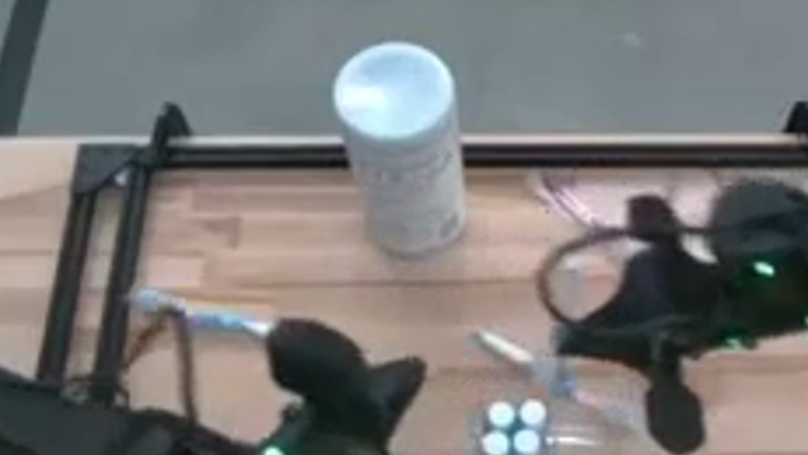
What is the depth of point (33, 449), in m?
0.63
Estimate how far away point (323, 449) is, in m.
0.70
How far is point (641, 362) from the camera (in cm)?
80.2
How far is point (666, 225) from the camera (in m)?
0.83
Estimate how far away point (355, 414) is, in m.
0.73
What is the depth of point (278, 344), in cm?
69.4
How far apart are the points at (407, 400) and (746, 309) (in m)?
0.24
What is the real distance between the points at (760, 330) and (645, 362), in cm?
8.4
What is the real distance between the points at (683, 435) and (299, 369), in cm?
26.6
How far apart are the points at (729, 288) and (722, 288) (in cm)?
0.5
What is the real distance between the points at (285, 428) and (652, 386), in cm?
25.0
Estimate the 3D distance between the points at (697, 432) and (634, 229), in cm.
15.7
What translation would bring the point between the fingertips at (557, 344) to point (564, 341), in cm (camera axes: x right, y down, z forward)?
0.5, -0.3, -0.9
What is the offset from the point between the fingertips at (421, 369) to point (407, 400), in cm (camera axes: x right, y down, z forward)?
-0.9, 2.1, -1.4
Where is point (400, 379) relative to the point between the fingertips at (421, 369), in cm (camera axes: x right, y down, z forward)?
-1.2, 0.6, -3.2
